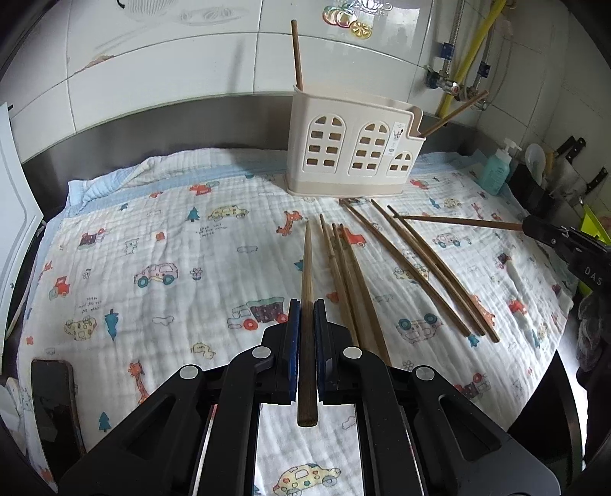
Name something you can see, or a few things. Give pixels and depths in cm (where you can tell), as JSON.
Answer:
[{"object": "cream utensil holder", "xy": [353, 149], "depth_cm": 27.5}, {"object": "dark phone", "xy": [53, 404]}, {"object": "knife block", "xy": [550, 190]}]

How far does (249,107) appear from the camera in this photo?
313 millimetres

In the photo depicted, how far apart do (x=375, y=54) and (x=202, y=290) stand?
0.471 m

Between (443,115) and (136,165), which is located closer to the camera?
(136,165)

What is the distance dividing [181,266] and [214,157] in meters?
0.195

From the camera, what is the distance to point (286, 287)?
0.720 ft

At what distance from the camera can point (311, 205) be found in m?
0.305

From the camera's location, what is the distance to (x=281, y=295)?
0.213m

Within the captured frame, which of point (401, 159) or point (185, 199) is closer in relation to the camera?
point (185, 199)

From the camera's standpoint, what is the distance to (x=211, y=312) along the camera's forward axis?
0.189 metres

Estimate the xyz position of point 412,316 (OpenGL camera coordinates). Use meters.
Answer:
(0.105, -0.071, -0.213)

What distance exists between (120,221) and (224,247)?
6.58 inches

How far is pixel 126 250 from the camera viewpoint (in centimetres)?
21.3

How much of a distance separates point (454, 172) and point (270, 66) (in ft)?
1.584

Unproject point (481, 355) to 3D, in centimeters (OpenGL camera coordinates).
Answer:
(18.8, -11.9, -18.4)

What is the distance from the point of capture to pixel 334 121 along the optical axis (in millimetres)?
243

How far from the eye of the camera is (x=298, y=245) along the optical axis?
10.08 inches
